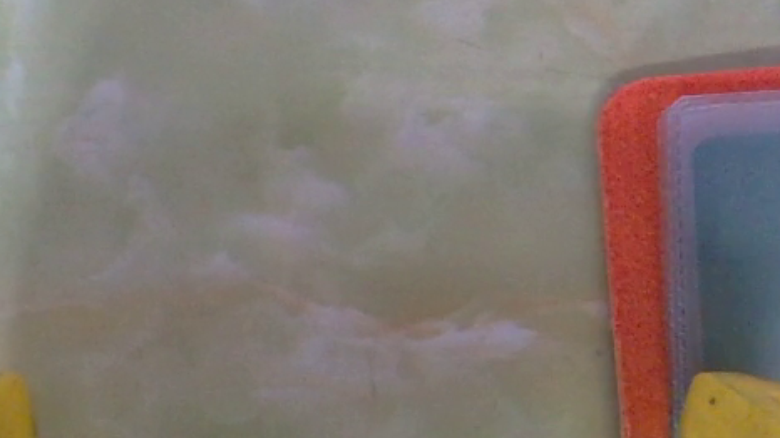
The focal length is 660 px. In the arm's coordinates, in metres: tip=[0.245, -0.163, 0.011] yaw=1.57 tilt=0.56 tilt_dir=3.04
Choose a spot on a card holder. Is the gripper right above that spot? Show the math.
Card holder: at (757, 236)
Where the gripper would land: (353, 362)
Gap right in the picture ~ 0.060 m
Gap up in the picture ~ 0.019 m
Picture right, in the arm's axes = (cos(yaw), sin(yaw)) = (cos(1.57), sin(1.57)) = (0.001, 1.000)
Picture up, in the arm's axes = (-sin(yaw), cos(yaw)) = (-1.000, 0.001)
Move = gap right * picture right + gap up * picture up = 0.060 * (0.001, 1.000) + 0.019 * (-1.000, 0.001) = (-0.019, 0.060) m
Goal = tip + move = (0.245, -0.163) + (-0.019, 0.060) = (0.226, -0.103) m
Distance to move = sqrt((-0.019)**2 + 0.060**2) = 0.063 m
Lined up (within 0.02 m)? 0.063 >= 0.02, so no
